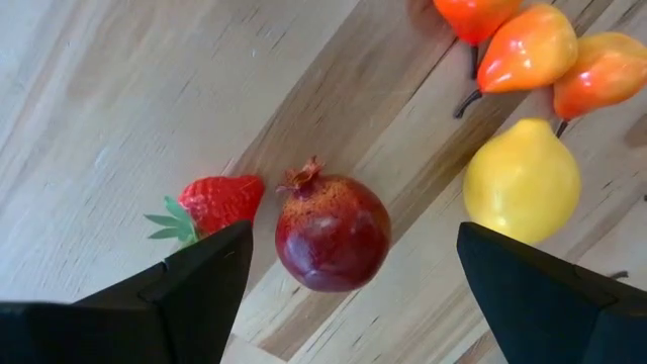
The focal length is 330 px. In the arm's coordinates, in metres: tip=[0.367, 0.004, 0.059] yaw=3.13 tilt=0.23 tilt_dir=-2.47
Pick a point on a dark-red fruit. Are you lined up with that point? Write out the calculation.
Dark-red fruit: pixel (332, 231)
Where the gripper would land: (349, 233)
Error right in the picture ≈ -0.006 m
Error up in the picture ≈ 0.000 m
Picture right, in the arm's axes = (cos(yaw), sin(yaw)) = (cos(3.13), sin(3.13)) = (-1.000, 0.012)
Picture up, in the arm's axes = (-sin(yaw), cos(yaw)) = (-0.012, -1.000)
Move = error right · picture right + error up · picture up = -0.006 · (-1.000, 0.012) + 0.000 · (-0.012, -1.000) = (0.006, 0.000) m
New position = tip + move = (0.367, 0.004) + (0.006, 0.000) = (0.373, 0.004) m
Length of the move = √(0.006² + 0.000²) = 0.006 m
Lined up (within 0.02 m)? 0.006 < 0.02, so yes
